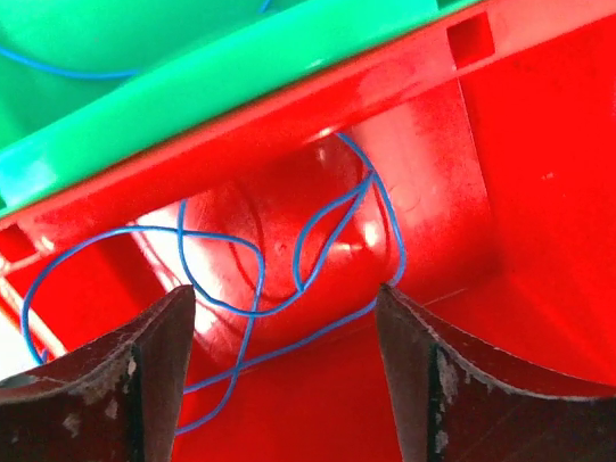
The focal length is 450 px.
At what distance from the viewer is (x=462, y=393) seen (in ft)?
0.236

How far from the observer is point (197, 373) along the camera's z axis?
0.185 metres

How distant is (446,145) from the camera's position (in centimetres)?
16.0

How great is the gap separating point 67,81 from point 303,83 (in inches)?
4.06

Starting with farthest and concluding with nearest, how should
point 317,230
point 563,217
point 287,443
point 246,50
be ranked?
point 317,230 → point 287,443 → point 563,217 → point 246,50

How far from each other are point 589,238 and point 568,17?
62 mm

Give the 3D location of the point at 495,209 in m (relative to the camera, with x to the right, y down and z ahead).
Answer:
(0.069, -0.008, 0.166)

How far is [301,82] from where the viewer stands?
8.0cm

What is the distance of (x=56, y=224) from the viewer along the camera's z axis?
0.292 feet

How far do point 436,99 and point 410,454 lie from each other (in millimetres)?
111

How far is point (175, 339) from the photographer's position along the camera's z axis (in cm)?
11.4

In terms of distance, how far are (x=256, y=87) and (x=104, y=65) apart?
8.9cm

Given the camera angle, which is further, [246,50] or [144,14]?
[144,14]

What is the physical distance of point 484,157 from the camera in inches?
6.27

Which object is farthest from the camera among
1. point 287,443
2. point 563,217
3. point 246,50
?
point 287,443

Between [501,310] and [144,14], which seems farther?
[501,310]

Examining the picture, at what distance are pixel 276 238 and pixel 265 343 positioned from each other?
4.7 centimetres

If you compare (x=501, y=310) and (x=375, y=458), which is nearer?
(x=375, y=458)

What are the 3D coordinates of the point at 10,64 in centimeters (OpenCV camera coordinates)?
(-9.6, -5.4, 14.0)

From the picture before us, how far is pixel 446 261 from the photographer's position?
0.178m

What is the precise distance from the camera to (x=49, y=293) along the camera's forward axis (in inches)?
5.25

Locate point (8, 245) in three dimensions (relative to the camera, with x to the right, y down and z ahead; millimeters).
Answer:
(-64, 3, 91)

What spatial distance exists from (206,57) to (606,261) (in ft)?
0.352
